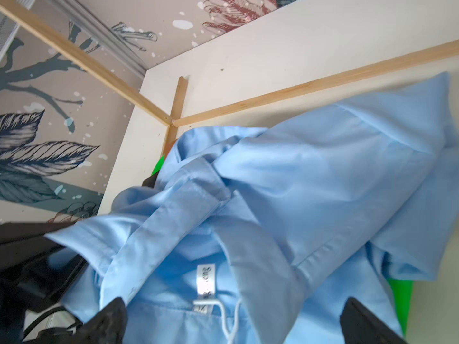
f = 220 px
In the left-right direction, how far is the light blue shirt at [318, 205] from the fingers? Maybe 2.7 inches right.
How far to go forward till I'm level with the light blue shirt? Roughly 3.6 inches ahead of the tips.
